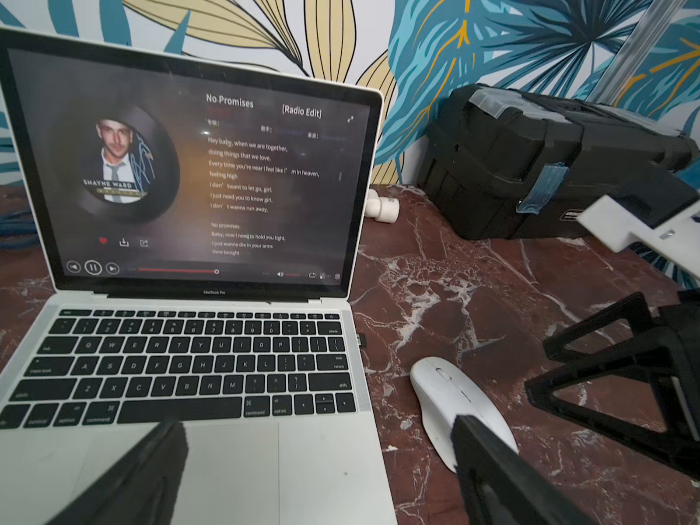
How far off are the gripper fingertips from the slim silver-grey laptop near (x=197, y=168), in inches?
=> 9.3 inches
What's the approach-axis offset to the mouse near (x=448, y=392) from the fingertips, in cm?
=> 12.7 centimeters
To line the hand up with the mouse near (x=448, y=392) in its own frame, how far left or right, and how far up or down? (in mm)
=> 119 millimeters to the right, 134 millimeters down
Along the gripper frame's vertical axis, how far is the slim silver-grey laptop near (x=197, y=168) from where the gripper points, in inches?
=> 1.5 inches up
